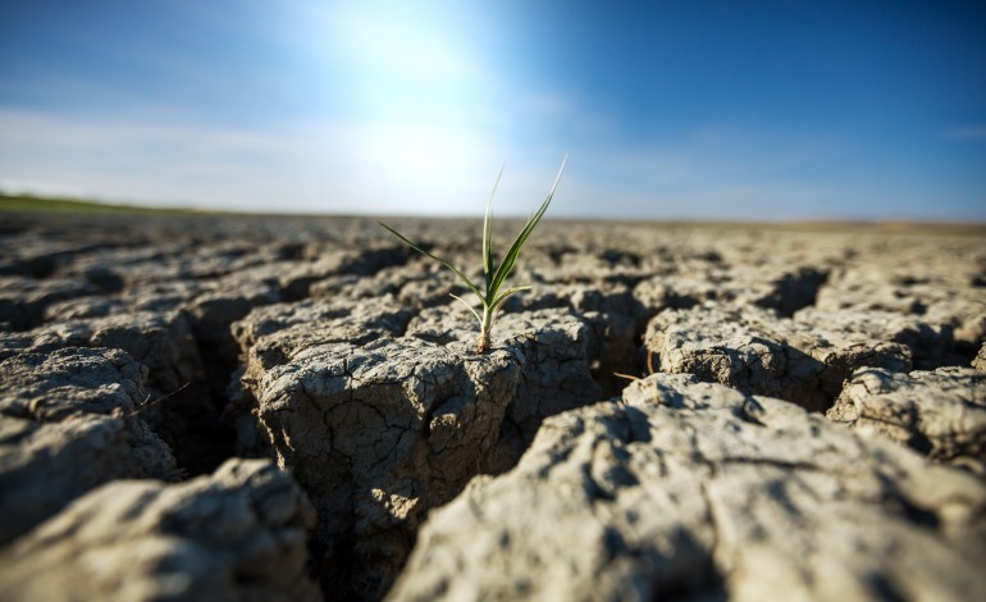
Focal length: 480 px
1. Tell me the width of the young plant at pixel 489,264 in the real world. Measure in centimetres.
around 8.1 centimetres
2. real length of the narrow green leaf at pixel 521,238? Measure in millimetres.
around 77 millimetres
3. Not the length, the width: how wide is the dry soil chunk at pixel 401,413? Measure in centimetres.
around 15.7 centimetres
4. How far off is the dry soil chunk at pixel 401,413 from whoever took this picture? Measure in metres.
around 0.226 metres
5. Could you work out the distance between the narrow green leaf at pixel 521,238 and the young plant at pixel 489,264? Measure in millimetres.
around 26 millimetres
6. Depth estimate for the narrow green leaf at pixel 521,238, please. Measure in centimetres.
around 22.6 centimetres
